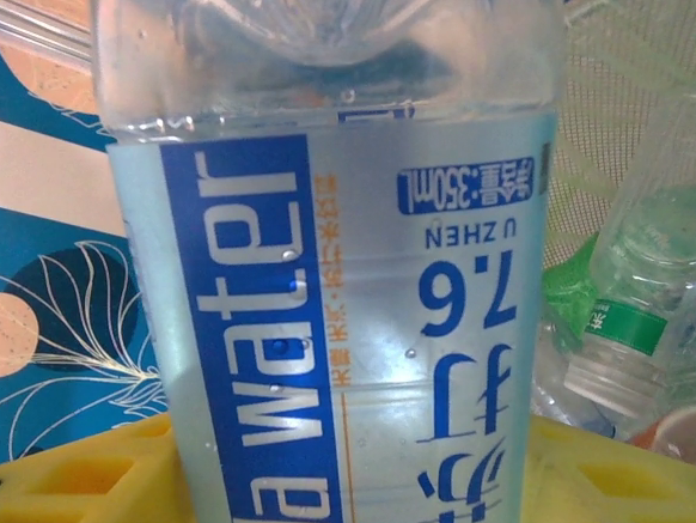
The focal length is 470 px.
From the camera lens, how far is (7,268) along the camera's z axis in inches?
22.76

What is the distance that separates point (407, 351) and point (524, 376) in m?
0.02

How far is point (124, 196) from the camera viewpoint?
0.06 metres

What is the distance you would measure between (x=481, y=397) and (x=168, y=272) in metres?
0.04

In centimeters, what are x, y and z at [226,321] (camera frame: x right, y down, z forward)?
(-1.6, 0.8, 6.0)

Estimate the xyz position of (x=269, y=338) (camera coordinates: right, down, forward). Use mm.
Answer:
(-10, 10, 60)

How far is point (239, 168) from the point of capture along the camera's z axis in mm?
55

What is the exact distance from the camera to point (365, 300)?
59mm

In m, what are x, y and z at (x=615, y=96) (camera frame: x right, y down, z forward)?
(0.142, -0.088, 0.247)

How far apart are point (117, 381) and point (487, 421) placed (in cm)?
65.6

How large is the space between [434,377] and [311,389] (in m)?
0.02

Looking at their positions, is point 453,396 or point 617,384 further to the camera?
point 617,384

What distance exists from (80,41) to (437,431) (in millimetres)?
723

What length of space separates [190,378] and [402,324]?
30 millimetres

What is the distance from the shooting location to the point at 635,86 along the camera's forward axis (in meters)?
0.23

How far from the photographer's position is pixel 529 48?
61 mm

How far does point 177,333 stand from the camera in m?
0.06

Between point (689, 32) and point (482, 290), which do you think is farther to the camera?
point (689, 32)

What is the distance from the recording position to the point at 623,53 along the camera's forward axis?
227 millimetres

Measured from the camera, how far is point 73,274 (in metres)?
0.61

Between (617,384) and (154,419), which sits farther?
(617,384)

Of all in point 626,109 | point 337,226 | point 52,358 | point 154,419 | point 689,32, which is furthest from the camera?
point 52,358

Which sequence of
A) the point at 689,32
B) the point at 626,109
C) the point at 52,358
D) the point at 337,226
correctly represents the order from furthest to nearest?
the point at 52,358, the point at 626,109, the point at 689,32, the point at 337,226
